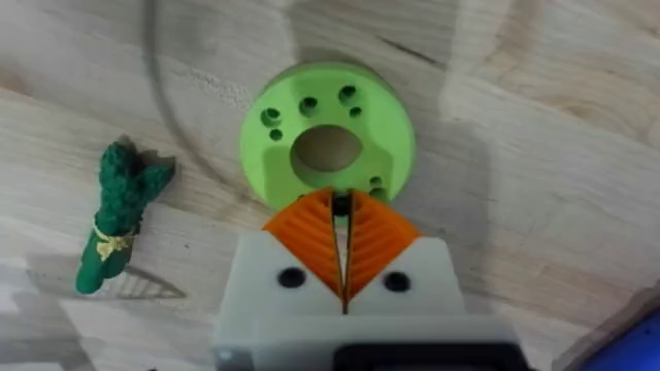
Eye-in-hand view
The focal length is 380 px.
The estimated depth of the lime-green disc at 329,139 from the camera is 8 in.
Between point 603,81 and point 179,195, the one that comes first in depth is point 603,81.
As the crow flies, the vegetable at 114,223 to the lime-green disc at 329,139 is 5 in.
